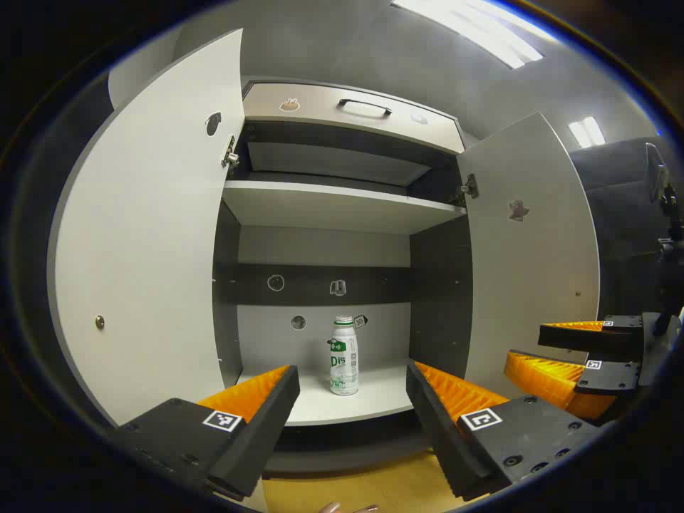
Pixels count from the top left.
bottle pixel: (344, 355)
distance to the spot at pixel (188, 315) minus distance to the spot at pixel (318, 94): -174 millimeters.
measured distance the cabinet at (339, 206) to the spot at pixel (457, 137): 376 millimeters.
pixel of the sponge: Sponge not visible.
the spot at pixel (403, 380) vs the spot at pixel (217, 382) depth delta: 239 millimeters.
